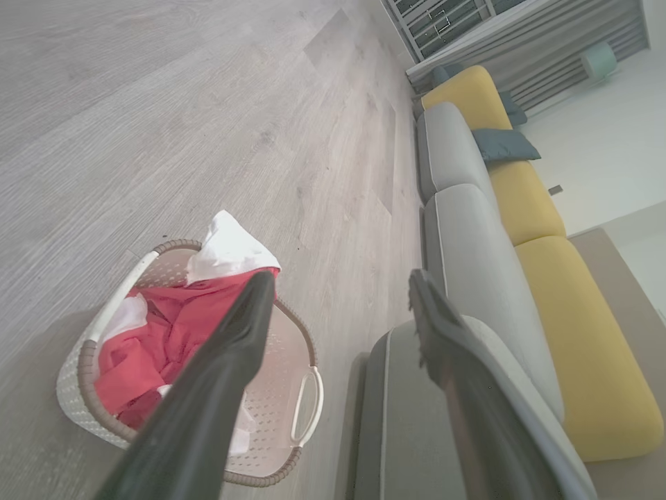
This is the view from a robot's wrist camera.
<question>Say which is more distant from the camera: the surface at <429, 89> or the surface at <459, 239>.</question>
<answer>The surface at <429, 89>.</answer>
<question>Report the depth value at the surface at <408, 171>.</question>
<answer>Approximately 214 centimeters.</answer>
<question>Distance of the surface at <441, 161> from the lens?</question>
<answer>Approximately 212 centimeters.</answer>
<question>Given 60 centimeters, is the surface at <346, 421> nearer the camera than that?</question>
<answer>No.</answer>
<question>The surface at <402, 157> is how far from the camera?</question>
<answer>Approximately 212 centimeters.</answer>
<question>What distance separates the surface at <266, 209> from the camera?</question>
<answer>Approximately 85 centimeters.</answer>
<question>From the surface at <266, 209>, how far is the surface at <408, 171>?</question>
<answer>Approximately 150 centimeters.</answer>
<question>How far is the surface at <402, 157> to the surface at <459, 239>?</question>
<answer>Approximately 79 centimeters.</answer>
